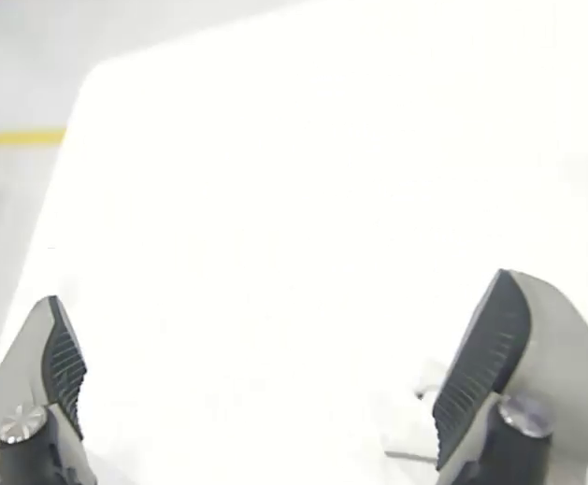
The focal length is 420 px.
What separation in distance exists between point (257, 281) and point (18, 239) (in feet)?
7.734

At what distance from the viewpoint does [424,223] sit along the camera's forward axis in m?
0.372

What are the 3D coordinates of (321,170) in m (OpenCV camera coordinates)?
(0.026, -0.073, 0.446)

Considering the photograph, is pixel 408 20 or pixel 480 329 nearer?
pixel 480 329

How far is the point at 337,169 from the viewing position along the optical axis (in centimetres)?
43.5

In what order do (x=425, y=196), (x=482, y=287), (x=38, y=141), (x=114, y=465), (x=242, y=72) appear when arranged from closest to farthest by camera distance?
(x=482, y=287)
(x=425, y=196)
(x=114, y=465)
(x=242, y=72)
(x=38, y=141)

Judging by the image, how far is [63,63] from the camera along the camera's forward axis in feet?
8.264

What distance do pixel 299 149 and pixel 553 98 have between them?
230 millimetres

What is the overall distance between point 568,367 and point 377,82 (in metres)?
0.403

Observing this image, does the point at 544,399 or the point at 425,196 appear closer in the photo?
the point at 544,399

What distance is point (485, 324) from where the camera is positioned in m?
0.099

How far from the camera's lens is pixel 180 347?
480 millimetres

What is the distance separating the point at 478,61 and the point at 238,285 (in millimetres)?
311

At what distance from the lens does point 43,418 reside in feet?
0.248

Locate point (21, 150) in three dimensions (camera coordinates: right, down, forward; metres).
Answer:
(-1.691, -0.558, 2.488)

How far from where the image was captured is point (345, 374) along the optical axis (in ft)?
1.210

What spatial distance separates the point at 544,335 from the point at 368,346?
0.950 ft

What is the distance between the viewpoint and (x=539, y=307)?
0.091 meters

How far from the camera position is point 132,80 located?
69.2cm

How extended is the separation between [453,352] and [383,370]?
0.059 metres

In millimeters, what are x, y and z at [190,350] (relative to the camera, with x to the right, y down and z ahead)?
(-123, 128, 471)

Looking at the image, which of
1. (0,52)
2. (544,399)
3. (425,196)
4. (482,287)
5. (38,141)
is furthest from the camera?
(0,52)

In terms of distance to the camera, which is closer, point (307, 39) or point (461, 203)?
point (461, 203)
